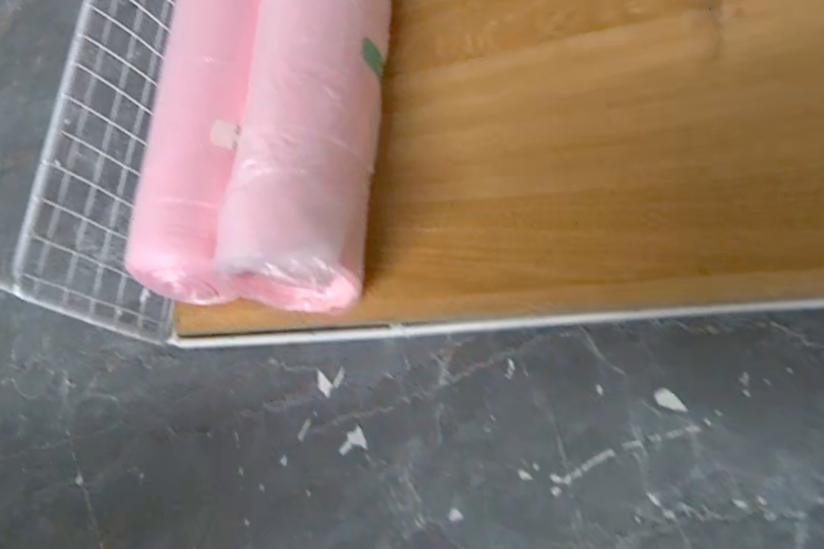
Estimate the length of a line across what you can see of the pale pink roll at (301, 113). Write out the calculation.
Physical span ≈ 4.6 cm
Edges: (246, 107), (378, 122)
Apparent span = sqrt((378 - 246)^2 + (122 - 107)^2) = 133 px
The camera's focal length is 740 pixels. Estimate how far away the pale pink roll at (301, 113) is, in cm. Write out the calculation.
Depth = focal length * physical span / apparent span = 740 * 4.6 / 133 = 25.6 cm
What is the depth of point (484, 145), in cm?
27.4
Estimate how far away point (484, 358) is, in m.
0.257
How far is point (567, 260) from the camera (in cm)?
24.2
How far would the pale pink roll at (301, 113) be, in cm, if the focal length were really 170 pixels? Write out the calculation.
Depth = focal length * physical span / apparent span = 170 * 4.6 / 133 = 5.9 cm
